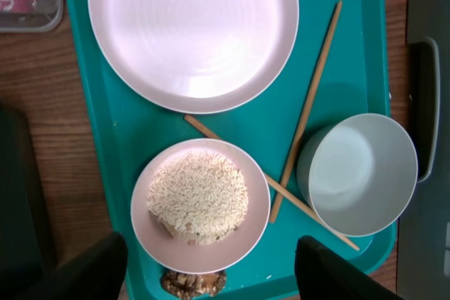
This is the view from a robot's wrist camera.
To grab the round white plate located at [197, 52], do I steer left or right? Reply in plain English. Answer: Measured against the claw, the round white plate located at [197, 52] lies left.
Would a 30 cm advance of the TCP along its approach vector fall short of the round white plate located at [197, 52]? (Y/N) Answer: N
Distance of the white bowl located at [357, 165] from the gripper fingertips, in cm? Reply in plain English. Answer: The Euclidean distance from the gripper fingertips to the white bowl located at [357, 165] is 26.2 cm.
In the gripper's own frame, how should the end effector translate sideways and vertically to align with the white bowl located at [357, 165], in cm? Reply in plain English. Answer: The sideways and vertical offset from the gripper's axis to the white bowl located at [357, 165] is 16.2 cm right and 7.5 cm down.
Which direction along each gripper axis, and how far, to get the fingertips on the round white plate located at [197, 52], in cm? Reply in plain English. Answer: In the gripper frame, the offset from the fingertips to the round white plate located at [197, 52] is 1.4 cm left, 4.3 cm up and 20.0 cm forward.
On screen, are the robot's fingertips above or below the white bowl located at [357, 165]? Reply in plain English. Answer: The robot's fingertips appear below the white bowl located at [357, 165] in the photo.
